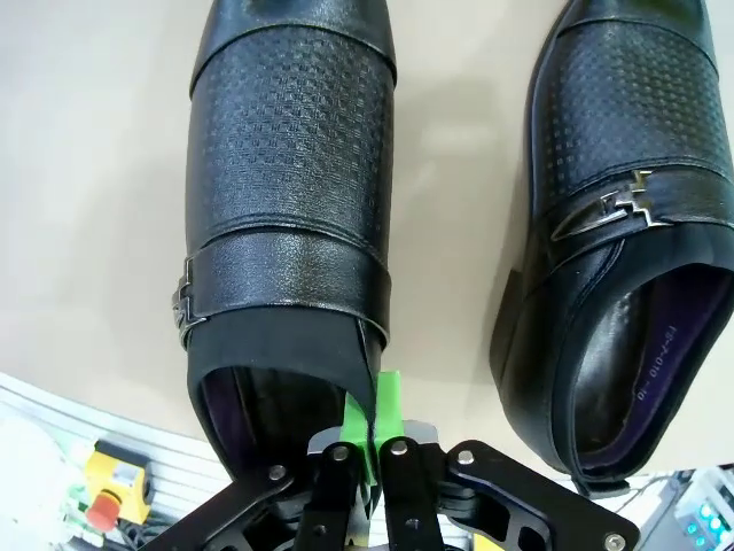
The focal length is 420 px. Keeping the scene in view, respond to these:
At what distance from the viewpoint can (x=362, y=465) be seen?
4.33 inches

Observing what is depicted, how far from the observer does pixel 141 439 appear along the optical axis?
0.42m

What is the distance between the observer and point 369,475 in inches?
4.40

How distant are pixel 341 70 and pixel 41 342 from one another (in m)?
0.25

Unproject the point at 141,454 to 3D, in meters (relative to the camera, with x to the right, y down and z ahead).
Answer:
(-0.281, 0.210, 0.427)

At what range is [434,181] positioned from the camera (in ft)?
0.63

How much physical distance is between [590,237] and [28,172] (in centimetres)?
28.5

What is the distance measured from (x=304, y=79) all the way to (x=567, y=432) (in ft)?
0.54

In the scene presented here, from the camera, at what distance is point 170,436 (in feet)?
1.37

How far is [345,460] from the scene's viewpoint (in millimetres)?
104

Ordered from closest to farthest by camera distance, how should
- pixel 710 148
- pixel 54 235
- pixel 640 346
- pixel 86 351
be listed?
1. pixel 710 148
2. pixel 640 346
3. pixel 54 235
4. pixel 86 351

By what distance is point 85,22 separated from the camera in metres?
0.15

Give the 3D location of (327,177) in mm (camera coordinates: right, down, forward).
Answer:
(-14, -35, 135)

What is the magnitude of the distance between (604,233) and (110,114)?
9.02 inches

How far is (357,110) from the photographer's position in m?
0.14

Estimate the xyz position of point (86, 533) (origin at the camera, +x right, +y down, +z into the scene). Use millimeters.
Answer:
(-402, 355, 410)

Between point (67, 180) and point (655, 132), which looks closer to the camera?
point (655, 132)

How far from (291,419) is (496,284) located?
12.3 cm

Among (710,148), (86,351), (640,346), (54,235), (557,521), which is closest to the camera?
(557,521)

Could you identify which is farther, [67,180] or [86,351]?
[86,351]

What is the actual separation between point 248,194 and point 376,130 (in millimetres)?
53

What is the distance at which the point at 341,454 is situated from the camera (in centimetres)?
10.7
